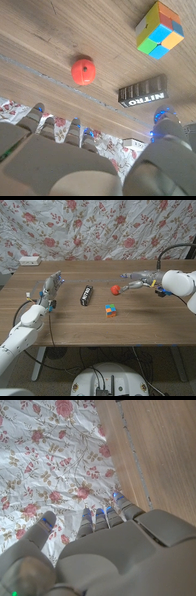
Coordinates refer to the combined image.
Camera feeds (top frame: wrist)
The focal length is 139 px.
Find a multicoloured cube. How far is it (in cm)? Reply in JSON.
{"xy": [159, 30], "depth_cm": 20.4}
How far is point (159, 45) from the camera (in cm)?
22.5
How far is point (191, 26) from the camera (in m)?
0.24
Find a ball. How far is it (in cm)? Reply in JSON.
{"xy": [83, 70], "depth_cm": 31.4}
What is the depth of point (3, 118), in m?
0.56
